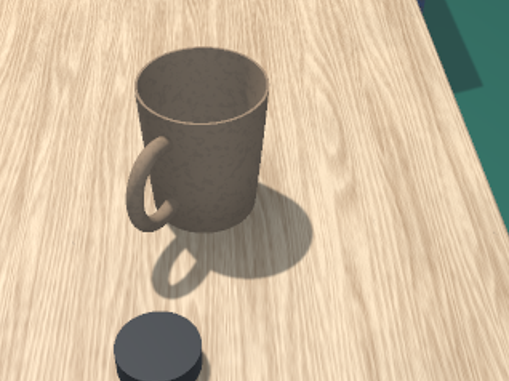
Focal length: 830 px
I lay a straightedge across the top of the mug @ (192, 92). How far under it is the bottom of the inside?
Approx. 85 mm.
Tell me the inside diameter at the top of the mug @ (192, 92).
Approx. 75 mm.
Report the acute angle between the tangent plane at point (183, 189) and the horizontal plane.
Approx. 86 deg.
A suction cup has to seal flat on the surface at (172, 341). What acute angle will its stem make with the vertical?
Approx. 0 deg.
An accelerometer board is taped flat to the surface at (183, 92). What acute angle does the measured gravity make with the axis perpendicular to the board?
Approx. 86 deg.
